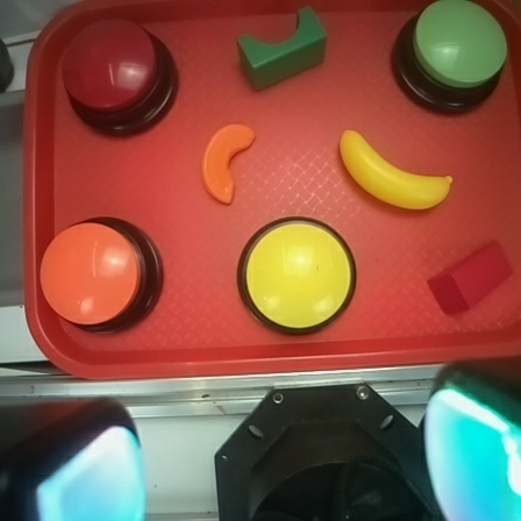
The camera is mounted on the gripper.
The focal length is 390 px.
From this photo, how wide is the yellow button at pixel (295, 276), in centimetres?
8.3 cm
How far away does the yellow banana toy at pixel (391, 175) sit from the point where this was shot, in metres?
0.287 m
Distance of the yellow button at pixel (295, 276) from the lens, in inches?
10.8 in
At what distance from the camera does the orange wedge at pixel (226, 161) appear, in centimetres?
30.0 cm
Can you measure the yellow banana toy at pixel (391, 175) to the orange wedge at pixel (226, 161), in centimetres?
12.8 cm
